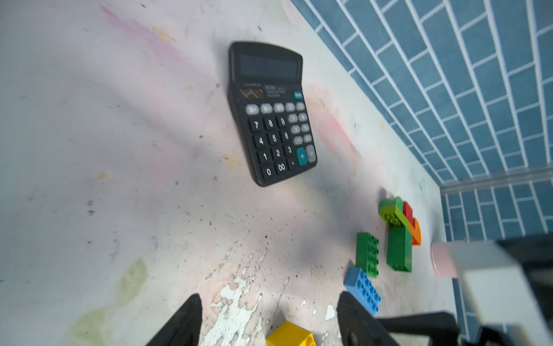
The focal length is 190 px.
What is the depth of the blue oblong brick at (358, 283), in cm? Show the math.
Real size ≈ 6.8 cm
Opposite edges: (347, 272), (378, 303)
Apparent size = √((378 − 347)² + (303 − 272)²) = 44 px
Distance = focal length × real size ÷ apparent size = 190 × 6.8 ÷ 44 = 29.4 cm
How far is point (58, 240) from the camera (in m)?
0.127
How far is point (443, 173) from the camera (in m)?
0.728
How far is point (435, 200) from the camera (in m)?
0.684
